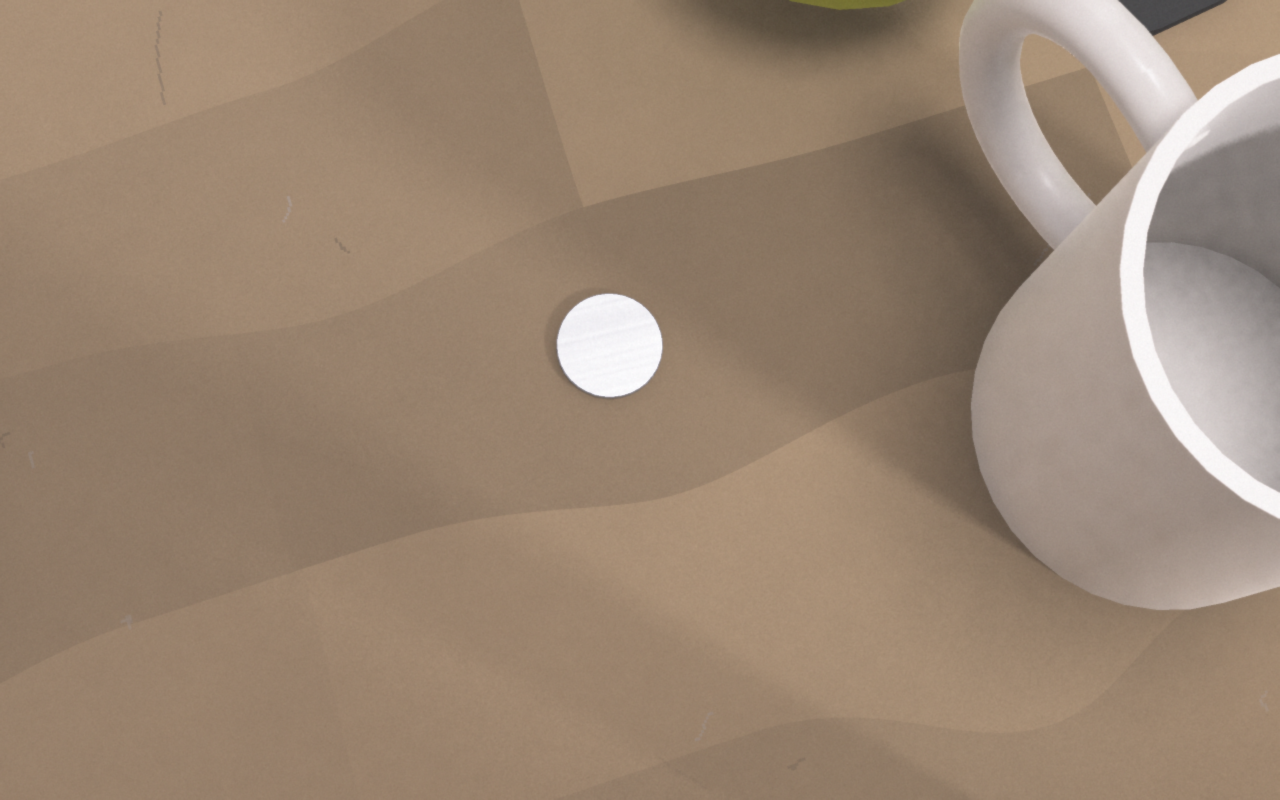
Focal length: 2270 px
| shallower of the mug at pixel 1083,333 and the coin at pixel 609,346 | The mug. |
| the point at 1089,365-the point at 810,496 closer to camera | The point at 1089,365. |
| the point at 1198,527 distance from viewpoint | 31.6 cm. |
| the mug at pixel 1083,333 to the coin at pixel 609,346 dist | 10.3 cm. |
| farther-by the point at 577,754 vs the point at 1271,508 | 9.2 cm. |
| estimated 3D distance, the point at 1209,116 to the point at 1089,365 | 3.8 cm. |
| the point at 1209,116 camera depth | 30.1 cm. |
| camera-to-point at 1071,455 distance | 33.9 cm. |
